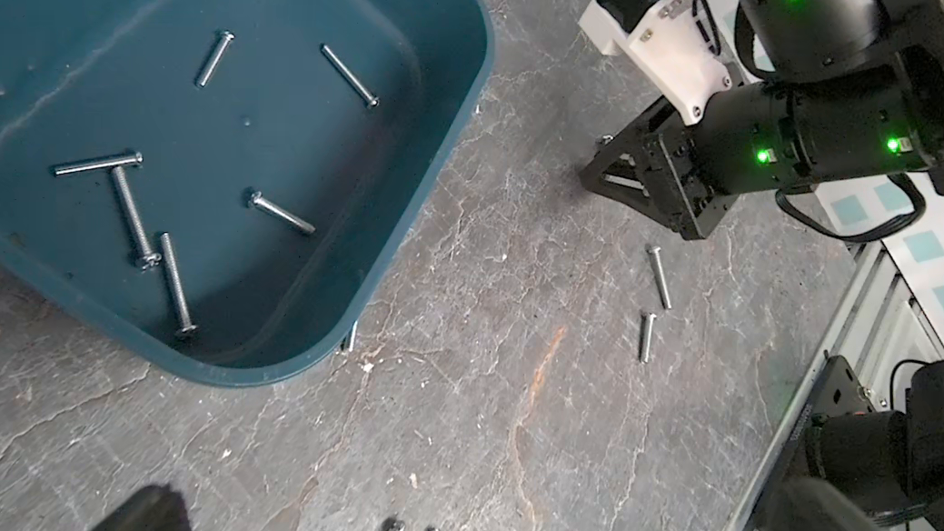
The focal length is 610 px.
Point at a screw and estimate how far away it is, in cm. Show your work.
Location: (254, 196)
Opposite edges: (246, 194), (312, 233)
Size in pixels = sqrt((312 - 246)^2 + (233 - 194)^2) = 77 px
Physical size ≈ 3.6 cm
Depth = focal length * physical size / size in pixels = 610 * 3.6 / 77 = 28.5 cm
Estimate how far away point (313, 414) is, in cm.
27.7
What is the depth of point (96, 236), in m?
0.25
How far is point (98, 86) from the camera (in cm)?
27.0
